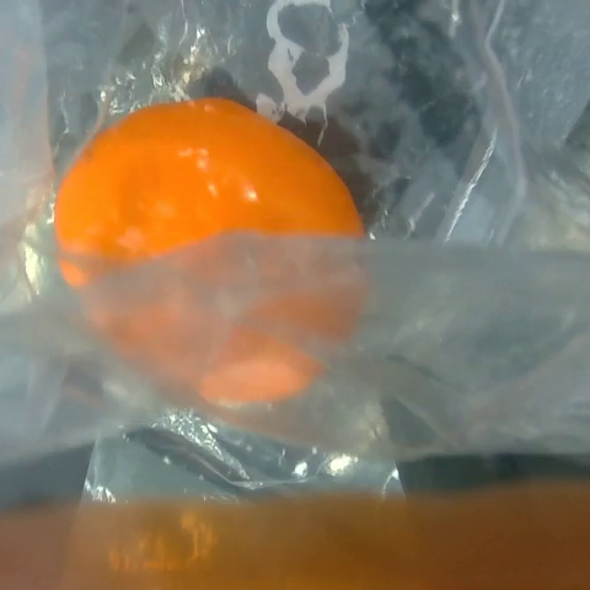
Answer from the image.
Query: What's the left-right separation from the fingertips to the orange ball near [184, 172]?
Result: left 1.2 centimetres
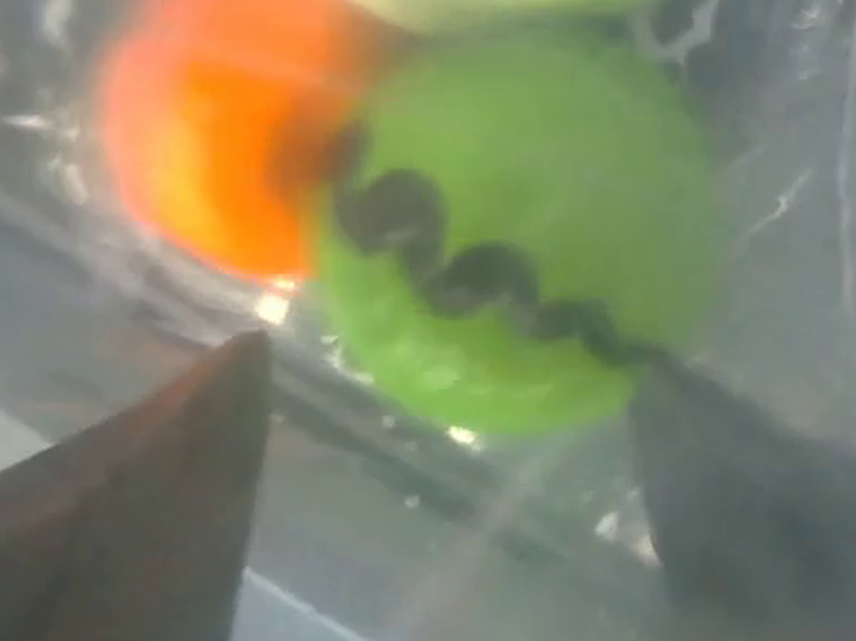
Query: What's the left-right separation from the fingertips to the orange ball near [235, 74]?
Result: left 4.1 centimetres
